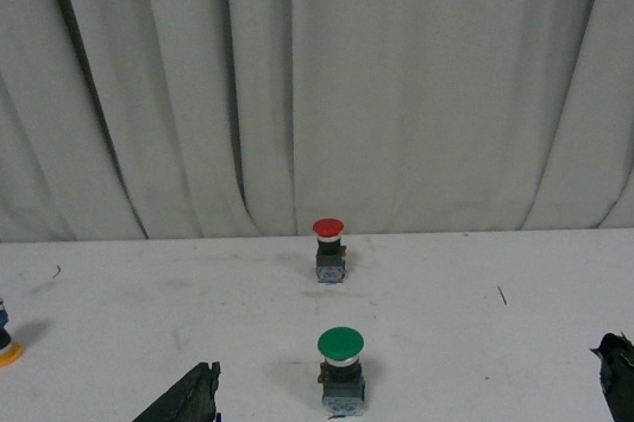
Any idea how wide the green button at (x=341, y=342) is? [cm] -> I'd estimate 3.7 cm.
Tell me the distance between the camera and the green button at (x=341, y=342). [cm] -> The camera is 38.6 cm from the green button at (x=341, y=342).
